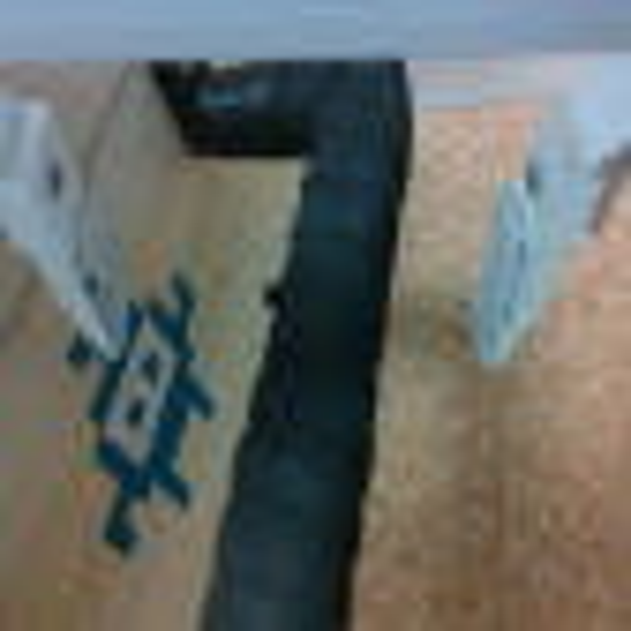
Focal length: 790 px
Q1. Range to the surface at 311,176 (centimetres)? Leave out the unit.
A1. 22.1

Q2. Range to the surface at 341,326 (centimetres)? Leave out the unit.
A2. 18.8

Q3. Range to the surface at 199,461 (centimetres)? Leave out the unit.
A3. 26.7

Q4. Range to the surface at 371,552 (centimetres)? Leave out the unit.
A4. 31.2

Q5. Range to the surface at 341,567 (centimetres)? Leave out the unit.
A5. 16.3

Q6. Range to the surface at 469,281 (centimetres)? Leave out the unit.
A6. 37.2

